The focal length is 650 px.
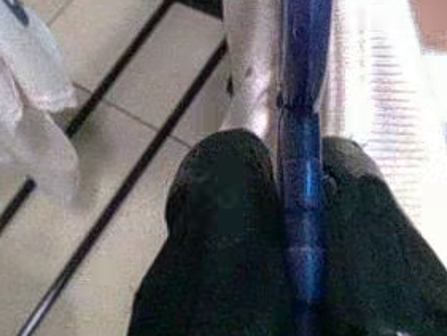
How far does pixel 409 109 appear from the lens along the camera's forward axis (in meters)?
0.12

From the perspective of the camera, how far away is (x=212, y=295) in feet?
0.21

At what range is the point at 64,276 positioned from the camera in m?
0.95

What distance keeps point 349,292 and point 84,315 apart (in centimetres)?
91.3

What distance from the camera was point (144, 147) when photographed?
1.02 m

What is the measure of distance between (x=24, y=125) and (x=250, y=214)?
531 mm

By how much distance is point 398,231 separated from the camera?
72 millimetres

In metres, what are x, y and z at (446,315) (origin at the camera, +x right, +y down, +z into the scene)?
(0.022, 0.015, 0.065)

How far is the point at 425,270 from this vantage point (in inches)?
2.72

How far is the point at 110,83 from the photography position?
1082 millimetres

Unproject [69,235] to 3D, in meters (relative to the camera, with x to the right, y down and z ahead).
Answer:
(-0.232, 0.100, 0.984)

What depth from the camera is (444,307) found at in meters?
0.07

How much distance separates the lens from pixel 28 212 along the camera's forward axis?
3.321ft

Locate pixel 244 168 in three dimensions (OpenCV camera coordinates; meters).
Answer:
(0.003, 0.000, 0.082)
